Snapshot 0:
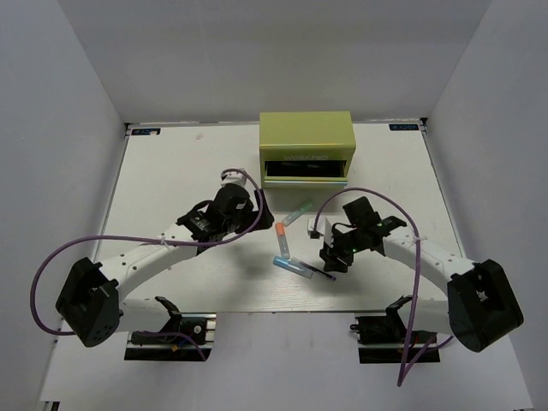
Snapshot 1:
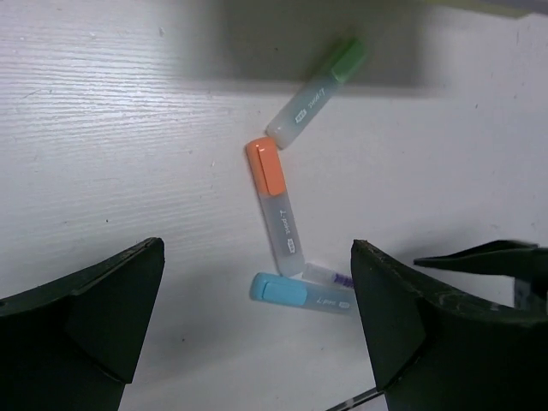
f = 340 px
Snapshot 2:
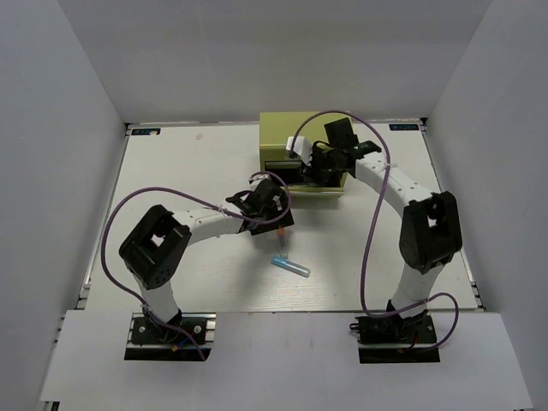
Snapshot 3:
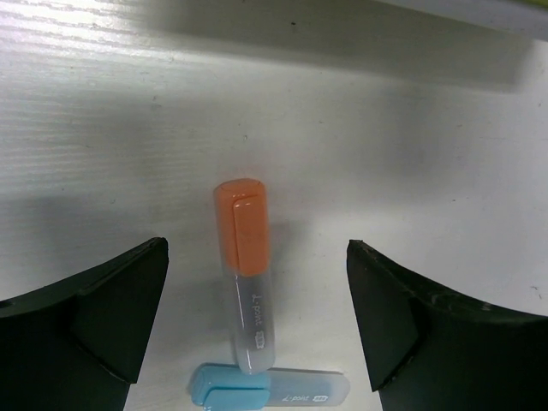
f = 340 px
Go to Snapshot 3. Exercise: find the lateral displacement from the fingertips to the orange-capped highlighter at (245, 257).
Left 0.5 centimetres.

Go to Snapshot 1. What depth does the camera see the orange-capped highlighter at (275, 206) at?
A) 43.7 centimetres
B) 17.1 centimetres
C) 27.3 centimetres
C)

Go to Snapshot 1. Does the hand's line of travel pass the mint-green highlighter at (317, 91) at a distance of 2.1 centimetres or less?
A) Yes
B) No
B)

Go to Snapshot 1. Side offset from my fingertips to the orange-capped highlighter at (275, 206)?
Right 1.1 centimetres.

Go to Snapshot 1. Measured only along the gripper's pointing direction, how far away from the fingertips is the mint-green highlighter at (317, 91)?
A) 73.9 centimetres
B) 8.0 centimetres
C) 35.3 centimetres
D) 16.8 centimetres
D)

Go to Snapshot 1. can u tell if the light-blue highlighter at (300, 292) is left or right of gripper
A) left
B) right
B)

